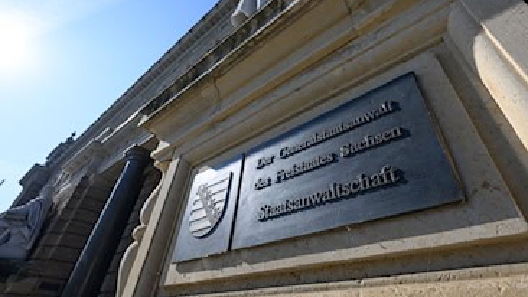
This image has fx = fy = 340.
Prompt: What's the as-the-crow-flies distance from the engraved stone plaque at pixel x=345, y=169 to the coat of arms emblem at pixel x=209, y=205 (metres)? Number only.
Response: 0.557

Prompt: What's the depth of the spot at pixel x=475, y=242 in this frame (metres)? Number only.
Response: 0.674

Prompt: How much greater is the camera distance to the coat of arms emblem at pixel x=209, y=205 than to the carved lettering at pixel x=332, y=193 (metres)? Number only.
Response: 0.324

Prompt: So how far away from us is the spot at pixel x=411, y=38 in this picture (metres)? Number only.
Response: 1.037

